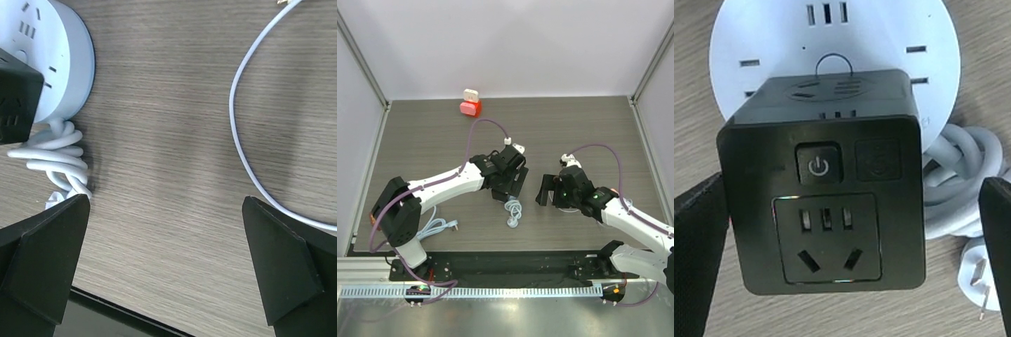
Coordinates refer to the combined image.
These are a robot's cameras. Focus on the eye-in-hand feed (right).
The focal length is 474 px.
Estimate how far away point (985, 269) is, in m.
0.24
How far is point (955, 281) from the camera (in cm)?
25.7
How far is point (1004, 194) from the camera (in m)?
0.12
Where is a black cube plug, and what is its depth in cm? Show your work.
Pixel: (825, 184)
Edges: (724, 187), (921, 178)
Size in the image = sqrt((921 - 724)^2 + (187 - 178)^2) = 197 px
Actual size: about 5.7 cm
Distance from the camera = focal length * actual size / size in the image = 474 * 5.7 / 197 = 13.7 cm
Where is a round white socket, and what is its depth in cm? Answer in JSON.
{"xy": [833, 2], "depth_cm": 18.0}
